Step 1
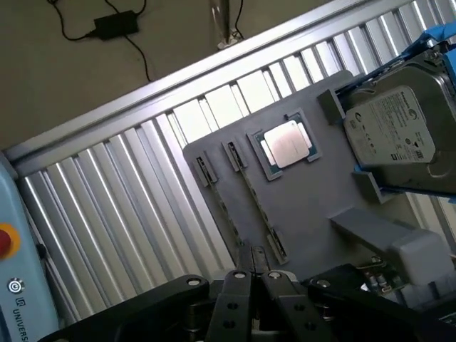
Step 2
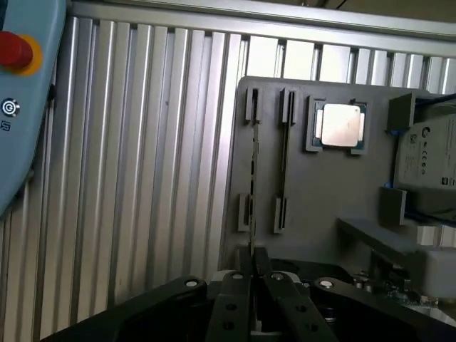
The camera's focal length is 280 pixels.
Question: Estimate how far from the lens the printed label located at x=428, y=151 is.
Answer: Approximately 24.6 centimetres.

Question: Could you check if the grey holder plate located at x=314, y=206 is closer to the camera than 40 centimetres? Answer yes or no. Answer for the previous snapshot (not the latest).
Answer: yes

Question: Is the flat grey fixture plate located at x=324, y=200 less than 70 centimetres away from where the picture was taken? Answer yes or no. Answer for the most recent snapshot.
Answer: yes

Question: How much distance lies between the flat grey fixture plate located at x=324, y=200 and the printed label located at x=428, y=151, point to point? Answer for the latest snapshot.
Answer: I get 10.4 centimetres.

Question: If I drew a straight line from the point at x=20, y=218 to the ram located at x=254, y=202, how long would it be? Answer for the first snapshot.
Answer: Approximately 24.4 centimetres.

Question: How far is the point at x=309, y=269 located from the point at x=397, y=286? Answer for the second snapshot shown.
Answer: That's roughly 8.2 centimetres.

